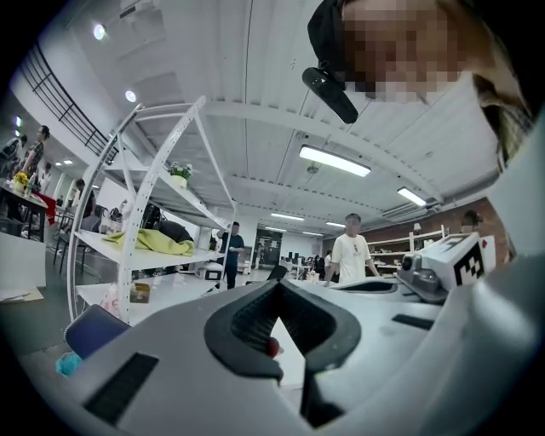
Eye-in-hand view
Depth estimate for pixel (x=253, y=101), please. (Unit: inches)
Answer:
The camera is 52.3 inches from pixel (x=253, y=101).
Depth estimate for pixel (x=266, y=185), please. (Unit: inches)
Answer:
The camera is 130.7 inches from pixel (x=266, y=185).
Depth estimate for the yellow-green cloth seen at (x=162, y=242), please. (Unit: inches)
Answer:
The camera is 29.0 inches from the yellow-green cloth seen at (x=162, y=242).
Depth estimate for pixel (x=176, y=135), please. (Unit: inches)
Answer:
The camera is 19.3 inches from pixel (x=176, y=135).
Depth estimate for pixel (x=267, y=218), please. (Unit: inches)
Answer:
The camera is 203.9 inches from pixel (x=267, y=218).
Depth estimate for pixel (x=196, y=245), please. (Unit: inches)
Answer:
The camera is 85.0 inches from pixel (x=196, y=245).
